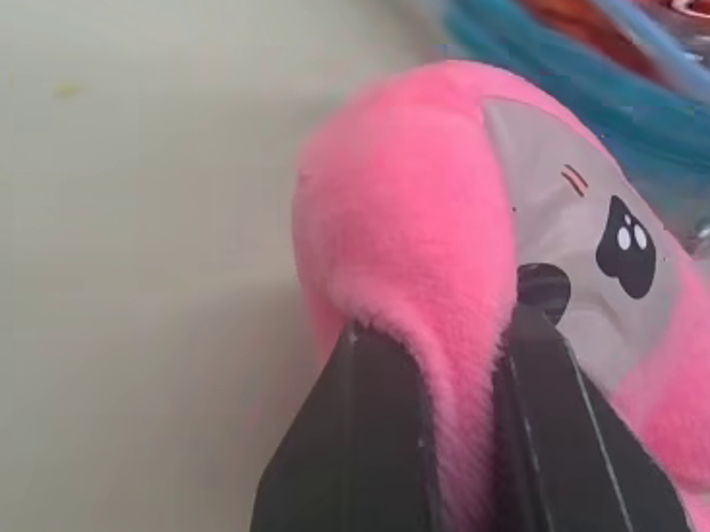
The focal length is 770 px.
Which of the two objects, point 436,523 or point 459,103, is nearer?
point 436,523

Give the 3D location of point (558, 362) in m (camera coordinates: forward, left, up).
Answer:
(0.071, -0.019, -0.009)

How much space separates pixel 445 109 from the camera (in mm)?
105

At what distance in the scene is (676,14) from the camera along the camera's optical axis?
0.164m

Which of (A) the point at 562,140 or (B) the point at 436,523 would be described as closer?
(B) the point at 436,523

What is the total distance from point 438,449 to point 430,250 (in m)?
0.021

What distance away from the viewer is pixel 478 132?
0.334 feet

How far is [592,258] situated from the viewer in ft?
0.363

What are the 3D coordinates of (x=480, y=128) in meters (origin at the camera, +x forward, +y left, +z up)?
(0.104, -0.017, 0.019)

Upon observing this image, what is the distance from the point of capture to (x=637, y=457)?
6.4 centimetres

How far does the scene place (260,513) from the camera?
0.062 metres

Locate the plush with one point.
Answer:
(403, 215)

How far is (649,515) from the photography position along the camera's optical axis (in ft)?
0.196

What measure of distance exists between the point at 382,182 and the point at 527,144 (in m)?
0.034

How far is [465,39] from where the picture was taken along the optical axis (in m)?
0.183

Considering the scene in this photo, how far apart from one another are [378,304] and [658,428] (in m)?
0.065

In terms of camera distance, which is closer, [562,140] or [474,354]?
[474,354]

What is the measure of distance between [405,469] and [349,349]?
1.6 centimetres
